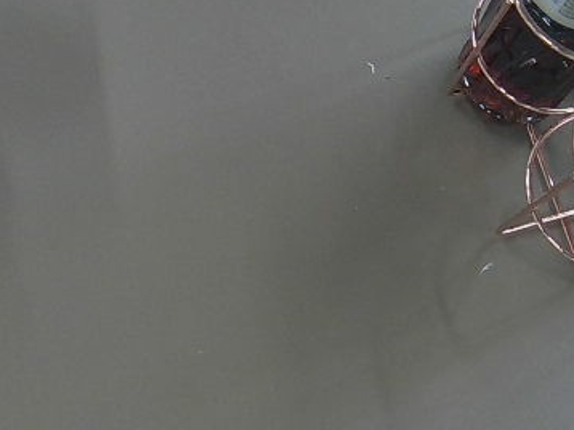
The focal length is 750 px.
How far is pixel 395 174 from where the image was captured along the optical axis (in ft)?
1.44

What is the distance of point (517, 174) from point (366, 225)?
10.0cm

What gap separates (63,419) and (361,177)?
207mm

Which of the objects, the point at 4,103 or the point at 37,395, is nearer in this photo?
the point at 37,395

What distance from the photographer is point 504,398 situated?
0.41 metres

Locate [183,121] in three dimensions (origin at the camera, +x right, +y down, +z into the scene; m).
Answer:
(-0.059, -0.053, 0.437)

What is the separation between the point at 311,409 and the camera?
0.40 metres

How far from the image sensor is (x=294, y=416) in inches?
15.62

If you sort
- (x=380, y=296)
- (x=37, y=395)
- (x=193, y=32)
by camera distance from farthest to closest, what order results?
(x=193, y=32) > (x=380, y=296) > (x=37, y=395)

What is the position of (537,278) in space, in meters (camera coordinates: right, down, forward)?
(0.147, 0.037, 0.427)

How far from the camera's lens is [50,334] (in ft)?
1.31

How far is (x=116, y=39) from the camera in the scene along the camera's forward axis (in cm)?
44.7

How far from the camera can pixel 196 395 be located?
15.60 inches

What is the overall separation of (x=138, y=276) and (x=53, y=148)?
0.283 ft

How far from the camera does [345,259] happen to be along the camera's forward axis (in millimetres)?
422

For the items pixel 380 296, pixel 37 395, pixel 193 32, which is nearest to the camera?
pixel 37 395

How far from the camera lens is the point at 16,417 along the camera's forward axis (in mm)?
388

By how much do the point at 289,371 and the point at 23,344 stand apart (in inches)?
5.44

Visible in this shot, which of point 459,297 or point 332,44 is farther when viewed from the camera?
point 332,44

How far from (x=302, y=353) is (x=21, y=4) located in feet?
0.84

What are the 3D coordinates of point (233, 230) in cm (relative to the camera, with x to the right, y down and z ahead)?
(-3.0, 0.9, 42.2)

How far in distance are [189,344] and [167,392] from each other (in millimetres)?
27
